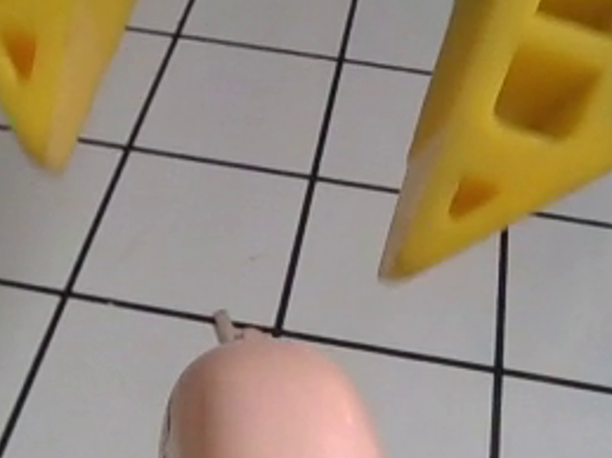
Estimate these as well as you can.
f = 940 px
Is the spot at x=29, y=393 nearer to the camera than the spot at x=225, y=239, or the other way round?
spot at x=29, y=393

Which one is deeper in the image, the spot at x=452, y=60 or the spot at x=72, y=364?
spot at x=72, y=364

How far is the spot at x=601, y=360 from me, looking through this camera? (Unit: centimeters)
42.5

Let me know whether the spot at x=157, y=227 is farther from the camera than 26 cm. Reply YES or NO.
YES

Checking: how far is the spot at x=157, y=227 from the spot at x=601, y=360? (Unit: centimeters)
21.8

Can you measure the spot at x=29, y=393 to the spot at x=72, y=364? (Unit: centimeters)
2.2

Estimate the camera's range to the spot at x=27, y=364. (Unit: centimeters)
40.5

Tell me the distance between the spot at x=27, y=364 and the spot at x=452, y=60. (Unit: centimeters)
32.3

